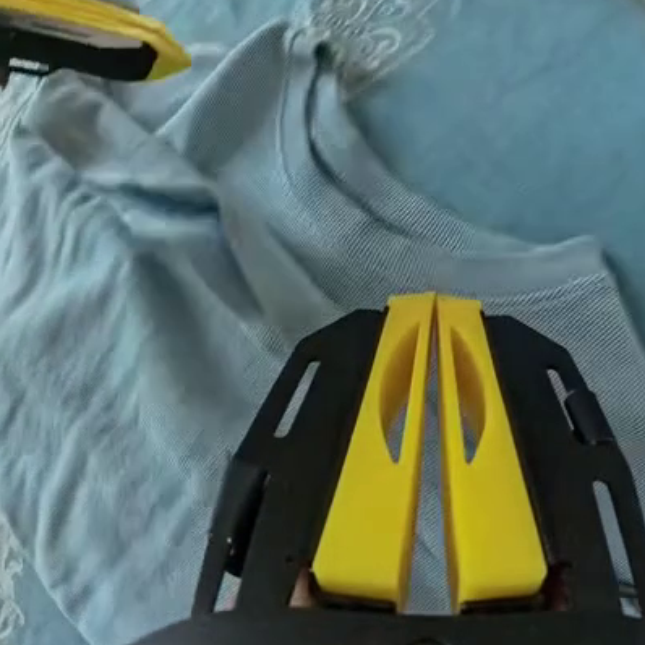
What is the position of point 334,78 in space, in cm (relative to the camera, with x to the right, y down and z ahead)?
(0.3, -22.0, 38.6)

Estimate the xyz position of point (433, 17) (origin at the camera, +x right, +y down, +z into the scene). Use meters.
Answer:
(0.093, -0.298, 0.380)

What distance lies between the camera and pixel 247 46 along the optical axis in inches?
15.64

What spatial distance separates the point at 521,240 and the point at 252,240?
0.227m

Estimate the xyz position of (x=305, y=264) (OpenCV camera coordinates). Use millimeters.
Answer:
(-15, -47, 381)

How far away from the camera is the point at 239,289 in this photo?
1.301ft

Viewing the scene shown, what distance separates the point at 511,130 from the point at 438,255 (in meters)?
0.129

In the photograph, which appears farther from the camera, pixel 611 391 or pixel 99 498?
pixel 99 498

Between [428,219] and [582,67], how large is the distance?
8.14 inches

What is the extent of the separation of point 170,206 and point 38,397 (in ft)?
0.754

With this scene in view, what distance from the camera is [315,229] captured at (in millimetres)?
378

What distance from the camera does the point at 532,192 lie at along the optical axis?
0.328m

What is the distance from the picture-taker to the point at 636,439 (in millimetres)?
269

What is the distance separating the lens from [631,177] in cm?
30.2

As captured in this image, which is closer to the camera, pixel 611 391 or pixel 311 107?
pixel 611 391

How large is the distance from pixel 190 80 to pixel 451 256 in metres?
0.346

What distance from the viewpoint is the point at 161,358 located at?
392mm

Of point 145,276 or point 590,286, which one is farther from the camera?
point 145,276

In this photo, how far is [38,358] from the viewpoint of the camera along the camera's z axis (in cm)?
43.1

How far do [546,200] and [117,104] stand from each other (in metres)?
0.496

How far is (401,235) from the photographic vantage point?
0.349 m
